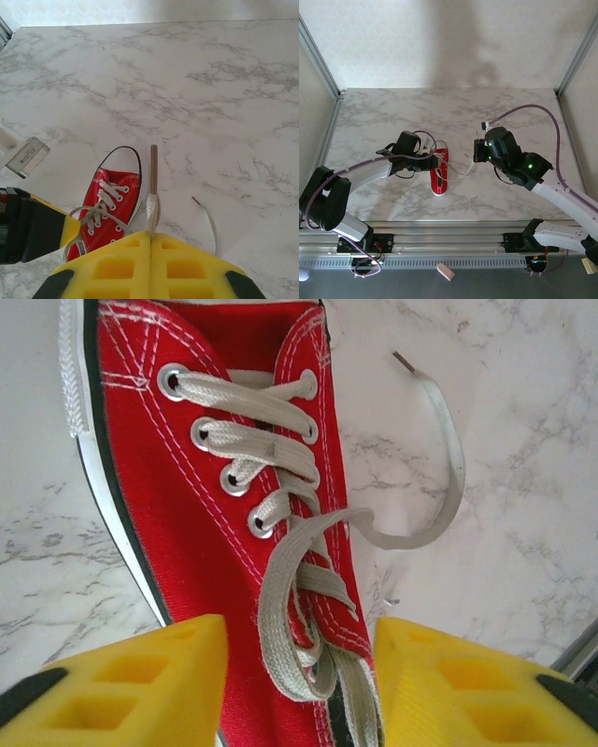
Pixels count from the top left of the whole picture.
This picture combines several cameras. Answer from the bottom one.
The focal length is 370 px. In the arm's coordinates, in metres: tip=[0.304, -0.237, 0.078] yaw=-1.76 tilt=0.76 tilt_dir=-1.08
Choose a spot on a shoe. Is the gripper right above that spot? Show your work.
Shoe: pixel (188, 485)
Where the gripper would land: (301, 635)
Gap right in the picture ≈ -0.017 m
Gap up in the picture ≈ 0.040 m
Picture right, in the arm's axes = (cos(yaw), sin(yaw)) = (cos(-1.76), sin(-1.76)) = (-0.188, -0.982)
Picture up, in the arm's axes = (-sin(yaw), cos(yaw)) = (0.982, -0.188)
Move = gap right × picture right + gap up × picture up = -0.017 × (-0.188, -0.982) + 0.040 × (0.982, -0.188) = (0.042, 0.009) m
New position = tip + move = (0.304, -0.237) + (0.042, 0.009) = (0.346, -0.228) m
Length of the move = √(0.042² + 0.009²) = 0.043 m
Lined up (within 0.02 m)? 0.043 ≥ 0.02, so no
